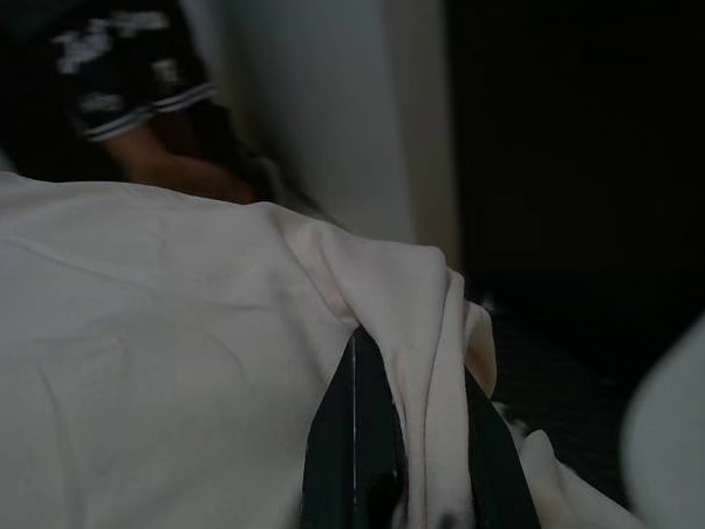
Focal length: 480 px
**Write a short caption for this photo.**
A dark gripper reaches into a pale piece of fabric in a dimly lit room.

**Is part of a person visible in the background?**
Yes, at the upper left.

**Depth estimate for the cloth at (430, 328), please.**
It's about 9.2 cm away.

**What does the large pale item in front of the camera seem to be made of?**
It seems to be made of soft woven or knit fabric.

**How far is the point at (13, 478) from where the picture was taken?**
That's 8.4 cm.

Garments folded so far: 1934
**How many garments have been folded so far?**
1934 garments

